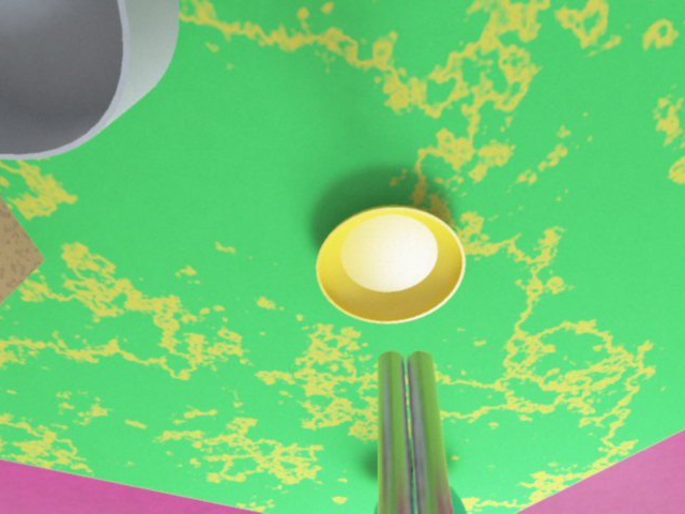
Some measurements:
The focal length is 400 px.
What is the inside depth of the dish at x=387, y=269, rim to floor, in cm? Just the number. 1.1
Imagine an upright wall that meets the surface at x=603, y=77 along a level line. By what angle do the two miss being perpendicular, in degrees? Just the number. 0
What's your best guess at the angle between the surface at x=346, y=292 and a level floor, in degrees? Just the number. 46
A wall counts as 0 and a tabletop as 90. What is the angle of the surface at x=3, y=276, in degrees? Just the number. 0
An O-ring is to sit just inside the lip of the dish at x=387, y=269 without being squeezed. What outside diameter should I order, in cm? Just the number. 6.2
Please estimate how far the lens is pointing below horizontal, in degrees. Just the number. 52
